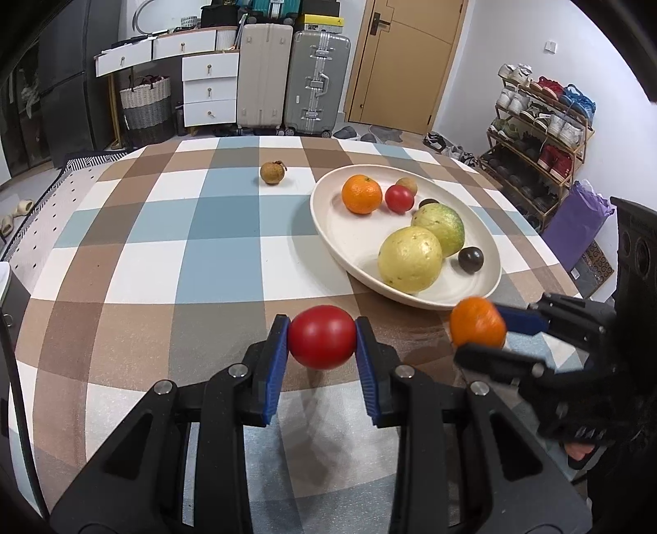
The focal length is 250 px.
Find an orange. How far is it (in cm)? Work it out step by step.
Pixel: (361, 193)
Endpoints: (347, 180), (375, 209)
Size in pixels = sqrt((375 - 347)^2 + (209 - 180)^2) = 40 px
Actual size: about 3.9 cm
Depth = focal length * actual size / size in pixels = 250 * 3.9 / 40 = 24.4 cm
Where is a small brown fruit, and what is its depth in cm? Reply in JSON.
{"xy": [272, 171], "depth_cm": 25.7}
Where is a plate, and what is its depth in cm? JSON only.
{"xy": [354, 238], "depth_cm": 22.5}
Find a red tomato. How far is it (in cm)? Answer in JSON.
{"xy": [322, 332], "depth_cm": 10.5}
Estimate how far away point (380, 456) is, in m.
0.108
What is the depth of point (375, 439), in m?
0.115
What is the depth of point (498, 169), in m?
1.260
